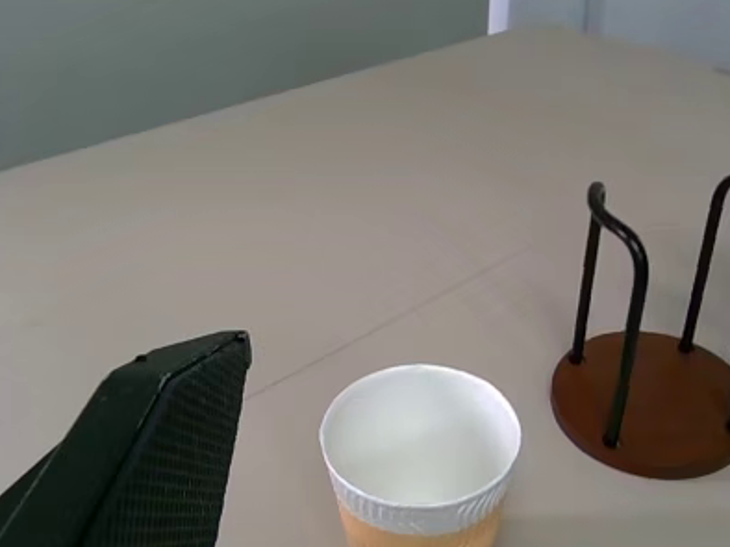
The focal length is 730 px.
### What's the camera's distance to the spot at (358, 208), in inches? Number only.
22.7

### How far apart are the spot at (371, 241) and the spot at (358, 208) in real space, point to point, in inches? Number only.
2.0

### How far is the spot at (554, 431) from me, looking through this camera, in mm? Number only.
369

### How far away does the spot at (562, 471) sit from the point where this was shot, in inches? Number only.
13.7

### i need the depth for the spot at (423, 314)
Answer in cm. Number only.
45.8

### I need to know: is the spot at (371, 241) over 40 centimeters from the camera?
yes

